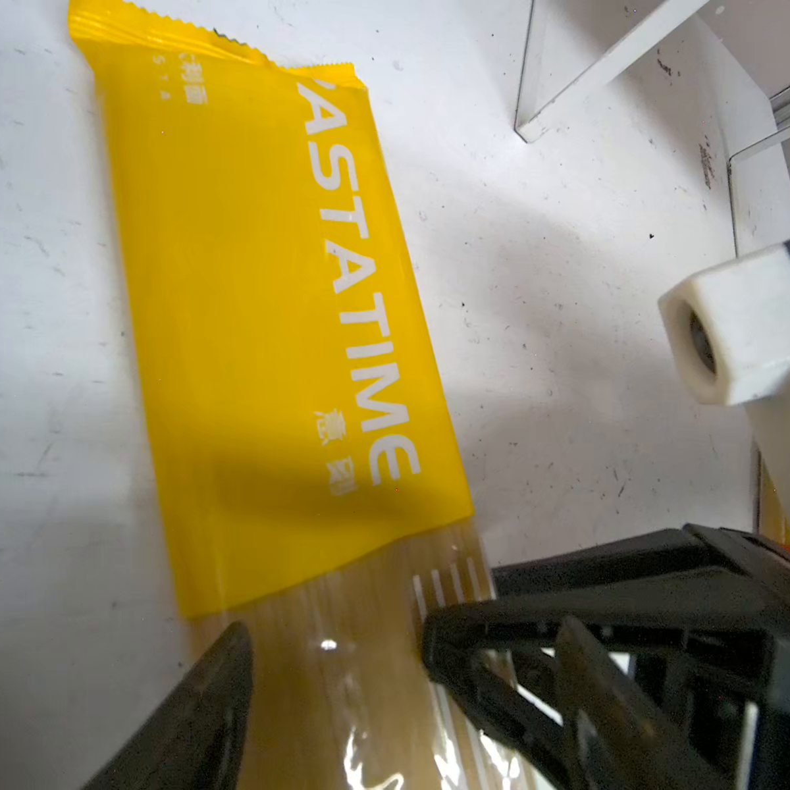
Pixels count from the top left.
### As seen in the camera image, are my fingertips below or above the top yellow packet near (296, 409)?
below

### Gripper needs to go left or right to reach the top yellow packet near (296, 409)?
left

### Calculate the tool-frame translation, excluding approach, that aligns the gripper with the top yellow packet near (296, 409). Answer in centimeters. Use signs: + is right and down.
[-2.8, -2.7]

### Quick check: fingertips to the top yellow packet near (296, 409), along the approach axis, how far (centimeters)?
4.7

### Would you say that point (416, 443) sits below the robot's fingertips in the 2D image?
no

